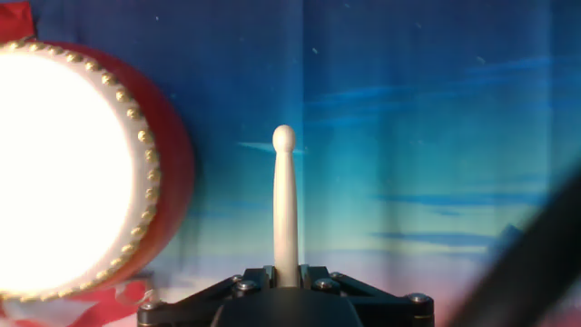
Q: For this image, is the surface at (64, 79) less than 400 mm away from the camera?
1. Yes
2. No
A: 1. Yes
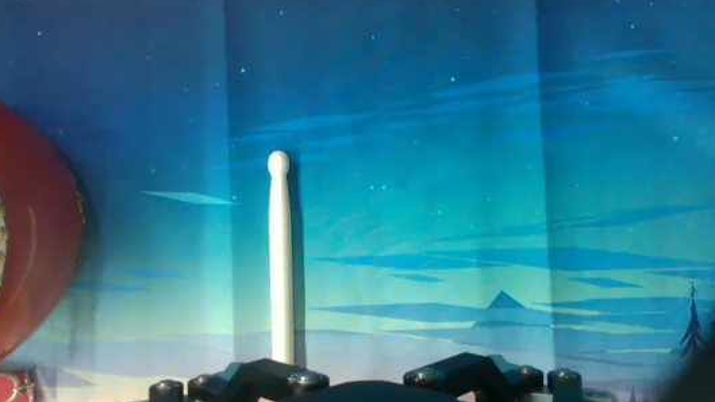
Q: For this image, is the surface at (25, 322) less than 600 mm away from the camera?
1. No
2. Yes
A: 2. Yes
